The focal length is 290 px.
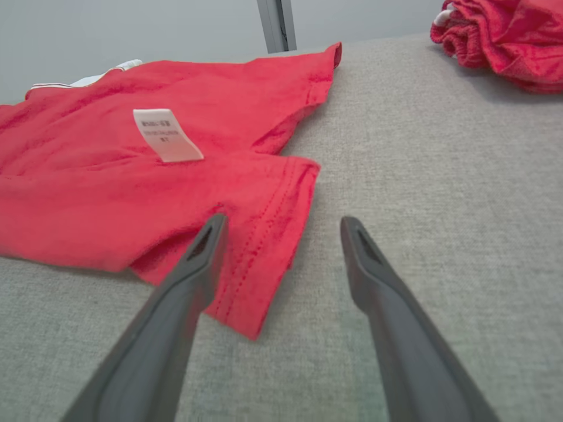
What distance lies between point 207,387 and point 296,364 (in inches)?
1.33

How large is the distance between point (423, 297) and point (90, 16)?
830 mm

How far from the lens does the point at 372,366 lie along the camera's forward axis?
0.10 metres

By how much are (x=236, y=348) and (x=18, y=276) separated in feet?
0.44

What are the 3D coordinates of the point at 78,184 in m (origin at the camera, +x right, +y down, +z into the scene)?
(-0.125, -0.017, 0.179)

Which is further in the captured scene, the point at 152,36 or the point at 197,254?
the point at 152,36

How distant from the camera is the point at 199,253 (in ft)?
0.30

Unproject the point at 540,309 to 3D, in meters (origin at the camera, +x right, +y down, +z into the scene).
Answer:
(0.096, 0.036, 0.101)

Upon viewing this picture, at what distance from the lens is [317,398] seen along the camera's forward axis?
0.10m

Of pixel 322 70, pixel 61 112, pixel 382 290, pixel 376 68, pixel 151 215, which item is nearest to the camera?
pixel 382 290

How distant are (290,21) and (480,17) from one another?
18.64 inches

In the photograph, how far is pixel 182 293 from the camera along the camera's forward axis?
7.5cm

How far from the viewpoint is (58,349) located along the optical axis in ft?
0.42

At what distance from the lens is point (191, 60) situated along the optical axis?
0.66m

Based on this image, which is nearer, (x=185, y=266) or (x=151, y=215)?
(x=185, y=266)

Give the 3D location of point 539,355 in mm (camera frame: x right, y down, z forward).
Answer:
(88, 49, 93)

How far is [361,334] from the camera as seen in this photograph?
107 mm

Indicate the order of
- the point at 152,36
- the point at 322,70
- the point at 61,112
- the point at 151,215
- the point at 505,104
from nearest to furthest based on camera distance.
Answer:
the point at 151,215 → the point at 505,104 → the point at 322,70 → the point at 61,112 → the point at 152,36

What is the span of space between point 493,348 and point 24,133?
15.43 inches

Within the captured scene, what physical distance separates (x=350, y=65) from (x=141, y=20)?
1.879 ft

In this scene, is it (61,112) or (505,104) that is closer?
(505,104)

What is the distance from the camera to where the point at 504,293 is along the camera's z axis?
10.7 centimetres

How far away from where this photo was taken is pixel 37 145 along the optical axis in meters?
0.26
